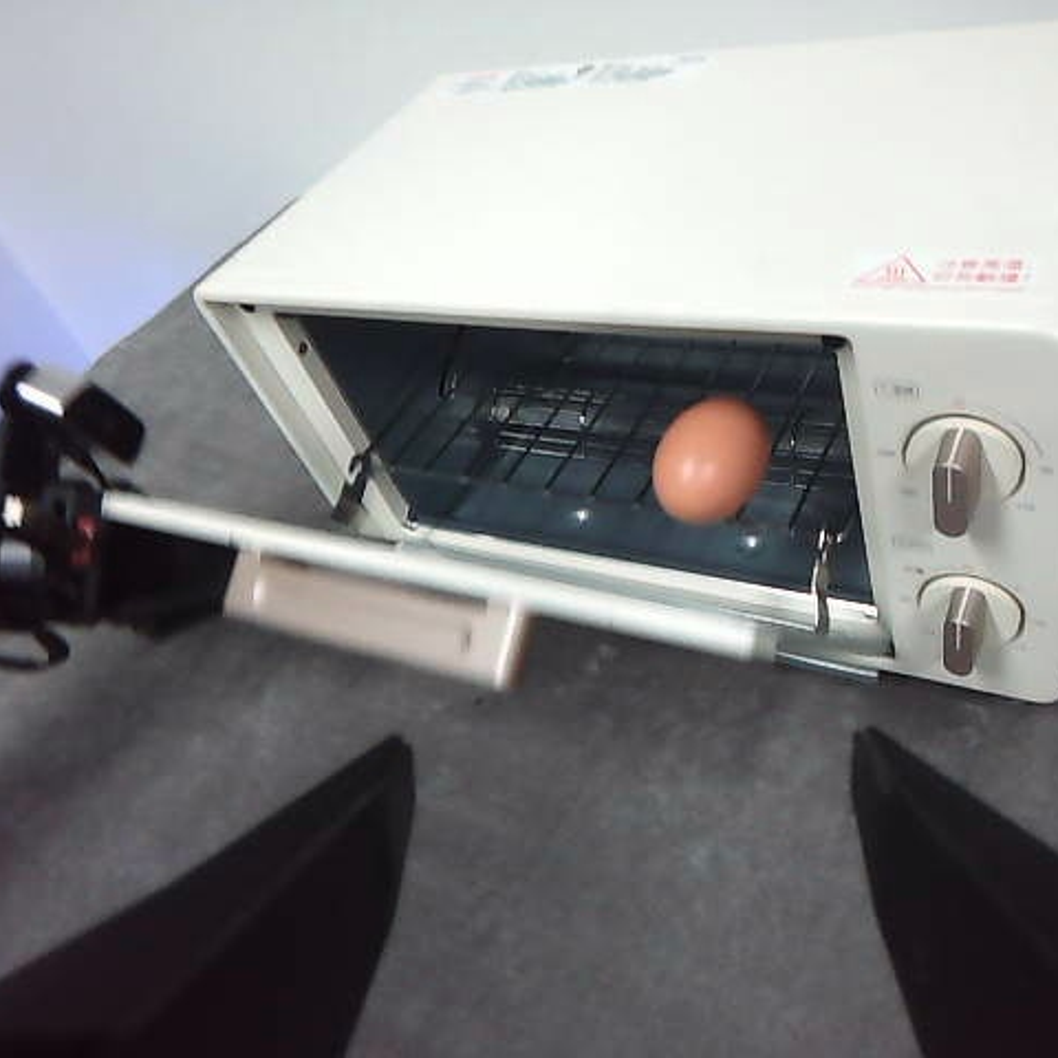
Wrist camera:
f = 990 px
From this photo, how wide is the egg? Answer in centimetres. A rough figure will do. ~5 centimetres
